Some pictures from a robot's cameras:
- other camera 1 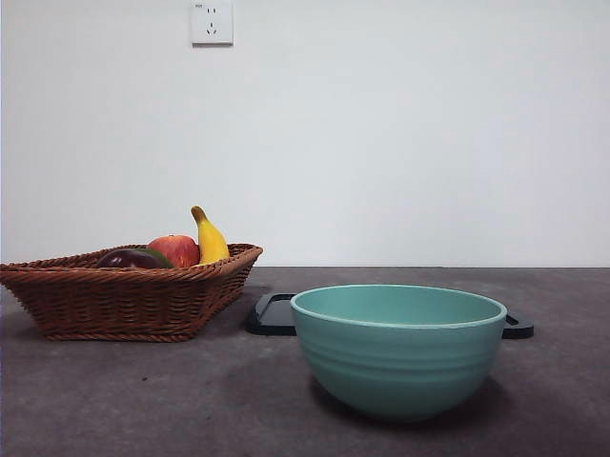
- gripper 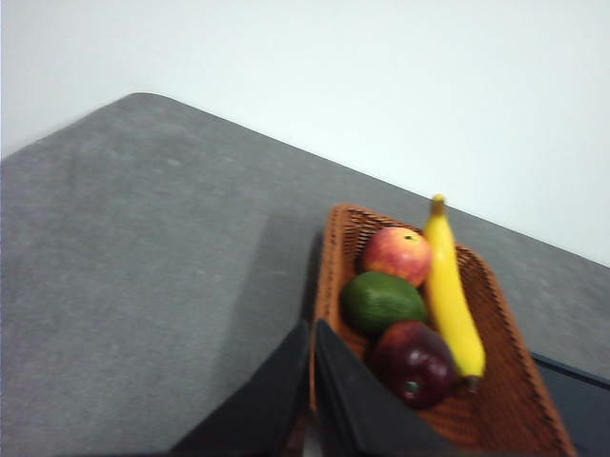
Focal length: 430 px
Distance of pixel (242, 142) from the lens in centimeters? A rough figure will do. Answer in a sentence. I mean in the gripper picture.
Pixel (242, 142) appears at a camera distance of 69 cm.
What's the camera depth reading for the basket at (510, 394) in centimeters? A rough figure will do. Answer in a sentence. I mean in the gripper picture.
Along the camera's viewing axis, the basket at (510, 394) is 36 cm out.
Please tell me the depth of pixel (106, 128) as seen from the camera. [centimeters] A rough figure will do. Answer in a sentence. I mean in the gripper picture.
The depth of pixel (106, 128) is 56 cm.
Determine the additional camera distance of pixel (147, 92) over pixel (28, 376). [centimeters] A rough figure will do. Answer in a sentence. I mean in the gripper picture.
From the viewpoint, pixel (147, 92) is farther than pixel (28, 376) by approximately 44 cm.
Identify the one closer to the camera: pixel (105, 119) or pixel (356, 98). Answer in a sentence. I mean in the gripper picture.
Of pixel (105, 119) and pixel (356, 98), the one in front from the camera's view is pixel (105, 119).
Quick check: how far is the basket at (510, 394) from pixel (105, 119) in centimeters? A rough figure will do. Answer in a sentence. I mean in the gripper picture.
Taking depth into account, the basket at (510, 394) and pixel (105, 119) are 57 cm apart.
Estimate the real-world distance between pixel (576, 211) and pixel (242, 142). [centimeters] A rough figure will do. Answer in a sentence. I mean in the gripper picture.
Measured point to point, pixel (576, 211) and pixel (242, 142) are 60 cm apart.
